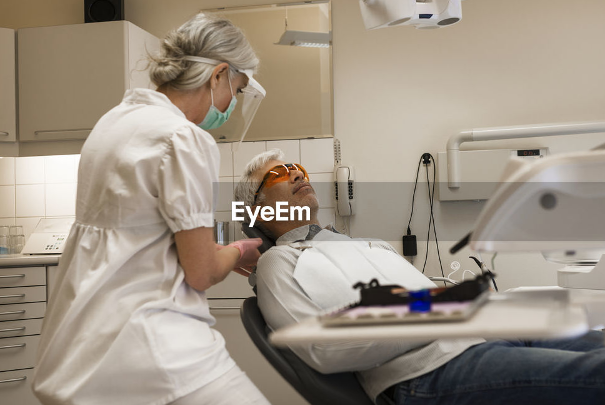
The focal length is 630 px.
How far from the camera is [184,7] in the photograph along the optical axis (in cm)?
351

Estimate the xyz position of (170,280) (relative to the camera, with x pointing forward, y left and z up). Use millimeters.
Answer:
(1374, 286, -168)

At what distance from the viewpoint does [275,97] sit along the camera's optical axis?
3349 mm

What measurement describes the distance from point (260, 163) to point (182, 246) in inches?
34.1

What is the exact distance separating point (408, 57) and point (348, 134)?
0.50 metres

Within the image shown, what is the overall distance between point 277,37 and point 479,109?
1.13 meters

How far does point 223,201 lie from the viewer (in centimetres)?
337

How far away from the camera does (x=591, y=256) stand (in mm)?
2172

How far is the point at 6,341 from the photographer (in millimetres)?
2761

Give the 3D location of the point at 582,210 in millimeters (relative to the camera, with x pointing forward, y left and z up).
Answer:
(839, -382, -10)

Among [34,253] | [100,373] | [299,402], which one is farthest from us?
[34,253]

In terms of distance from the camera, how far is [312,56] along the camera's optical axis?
331 cm

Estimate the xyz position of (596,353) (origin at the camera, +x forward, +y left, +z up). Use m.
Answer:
(1.14, -0.55, -0.28)

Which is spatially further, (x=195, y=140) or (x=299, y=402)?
(x=299, y=402)

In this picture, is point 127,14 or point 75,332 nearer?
point 75,332

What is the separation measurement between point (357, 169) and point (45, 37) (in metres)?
1.69

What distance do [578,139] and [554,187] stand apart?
2.47 meters

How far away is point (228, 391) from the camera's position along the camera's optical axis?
1.27 meters

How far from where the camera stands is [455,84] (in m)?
3.16

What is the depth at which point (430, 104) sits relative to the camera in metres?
3.18

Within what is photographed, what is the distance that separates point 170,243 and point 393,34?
2213mm

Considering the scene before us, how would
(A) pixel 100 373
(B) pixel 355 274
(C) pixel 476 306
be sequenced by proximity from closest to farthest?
1. (C) pixel 476 306
2. (A) pixel 100 373
3. (B) pixel 355 274

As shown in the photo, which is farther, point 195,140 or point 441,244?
point 441,244
